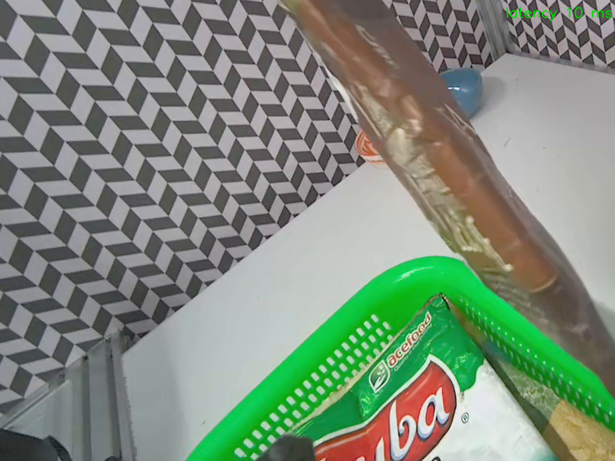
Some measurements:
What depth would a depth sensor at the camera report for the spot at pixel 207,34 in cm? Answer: 63.7 cm
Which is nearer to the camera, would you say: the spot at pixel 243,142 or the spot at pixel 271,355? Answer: The spot at pixel 271,355
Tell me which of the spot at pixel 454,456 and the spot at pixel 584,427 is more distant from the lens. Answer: The spot at pixel 454,456
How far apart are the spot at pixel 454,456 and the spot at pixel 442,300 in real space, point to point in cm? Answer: 10.8 cm
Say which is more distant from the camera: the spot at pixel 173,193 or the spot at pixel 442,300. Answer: The spot at pixel 173,193
